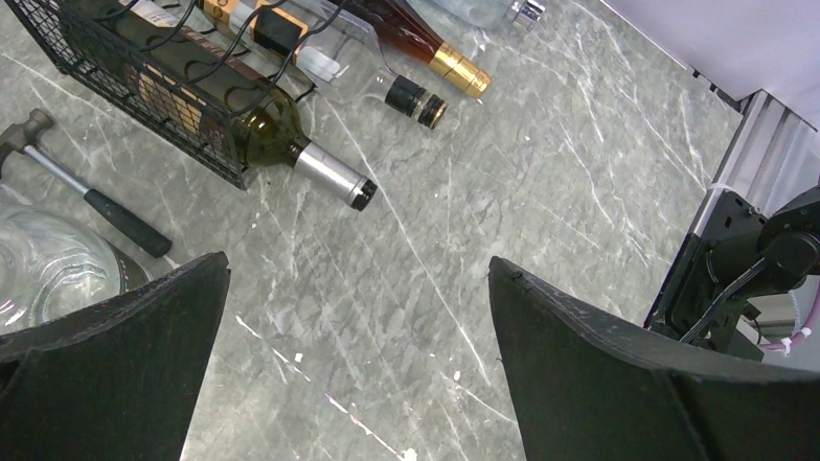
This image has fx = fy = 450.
To push the slender amber wine bottle seen at (x=273, y=142) off the farther of the photo's left and right edges, which side of it do I poke, left or right?
left
Imagine looking back at the camera from the far side of the scene. Would the slender amber wine bottle seen at (x=273, y=142) be on your left or right compared to the hammer seen at (x=17, y=139)?
left
